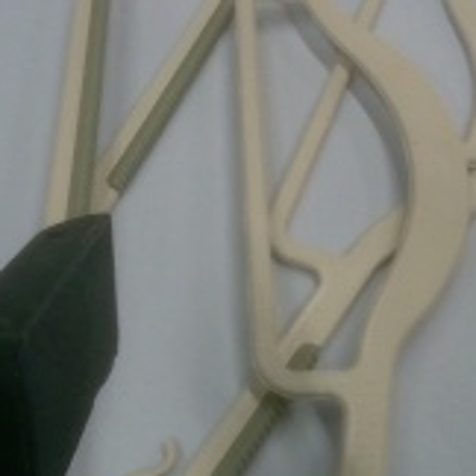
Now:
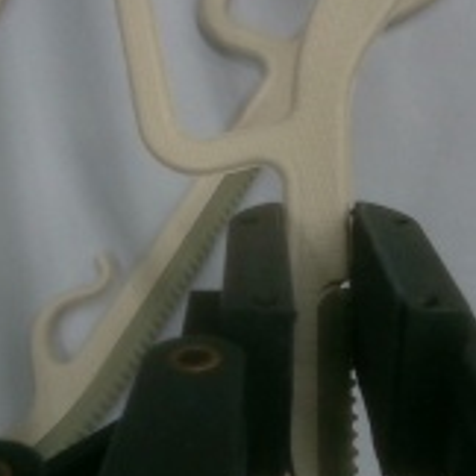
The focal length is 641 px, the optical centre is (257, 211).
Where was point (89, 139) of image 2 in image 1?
[165, 335]
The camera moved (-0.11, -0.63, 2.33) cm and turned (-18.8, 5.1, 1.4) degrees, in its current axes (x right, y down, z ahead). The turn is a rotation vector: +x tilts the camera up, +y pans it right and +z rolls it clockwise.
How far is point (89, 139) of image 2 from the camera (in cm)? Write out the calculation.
Same point in image 1: (165, 335)
Lens distortion: small
Without the rotation = (165, 335) rotated by (18.8, -5.1, -1.4) degrees = (107, 126)
Shift in x = 107 - 89 = 18 px
Pixels from centre = 107 - 257 = -150 px
Depth = (focal length * move right - pixels from centre * move ahead) / shift = (641 * (-0.11) - (-150) * 2.33) / 18 = (-70.51 - (-349.5)) / 18 = 278.99 / 18 = 15.5 cm
